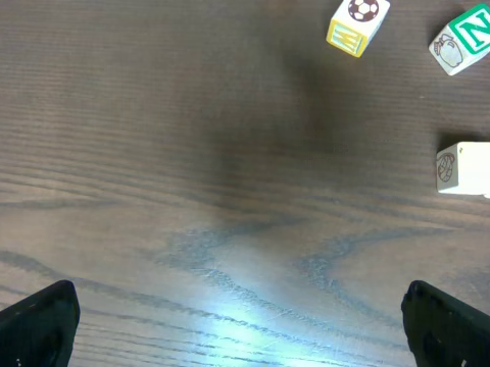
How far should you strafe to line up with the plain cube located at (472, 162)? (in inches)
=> 5.9 inches right to line up with the plain cube located at (472, 162).
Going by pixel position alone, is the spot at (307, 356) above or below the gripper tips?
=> In the image, the spot at (307, 356) is below the gripper tips.
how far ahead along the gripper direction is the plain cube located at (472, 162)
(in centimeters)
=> 12.2 centimeters from the fingertips.
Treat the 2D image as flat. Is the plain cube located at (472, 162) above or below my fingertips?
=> The plain cube located at (472, 162) appears above the fingertips in the 2D image.
